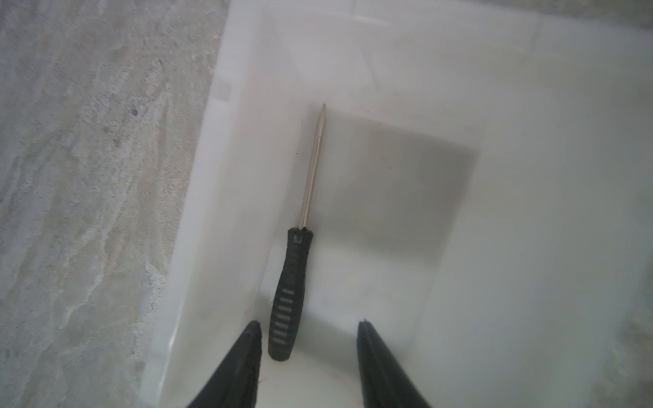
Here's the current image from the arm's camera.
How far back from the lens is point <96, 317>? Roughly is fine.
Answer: Somewhere near 0.19 metres.
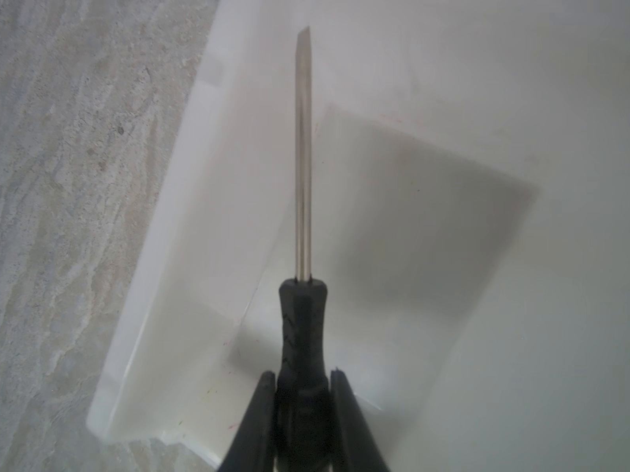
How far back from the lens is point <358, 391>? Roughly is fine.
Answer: Somewhere near 0.14 metres.
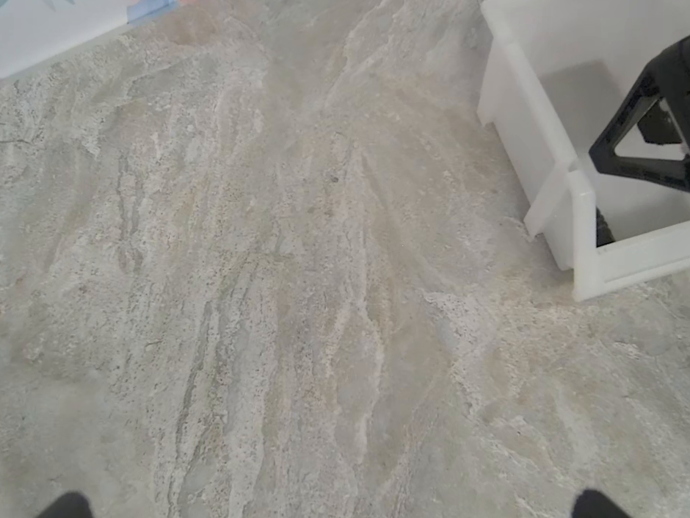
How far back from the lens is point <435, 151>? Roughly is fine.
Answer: Somewhere near 0.36 metres.
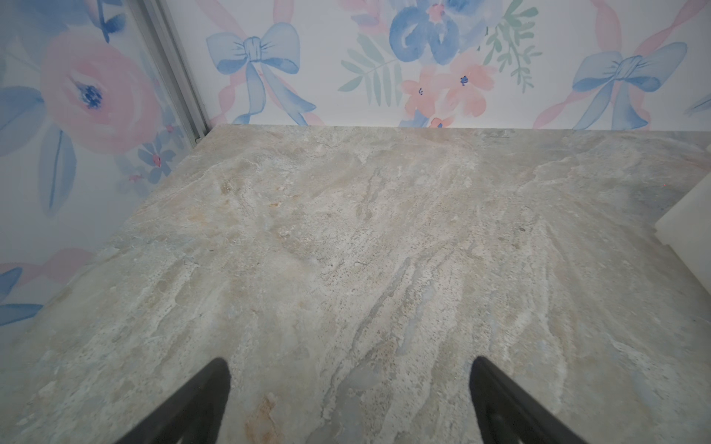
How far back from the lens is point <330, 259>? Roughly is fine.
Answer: Somewhere near 0.22 metres.
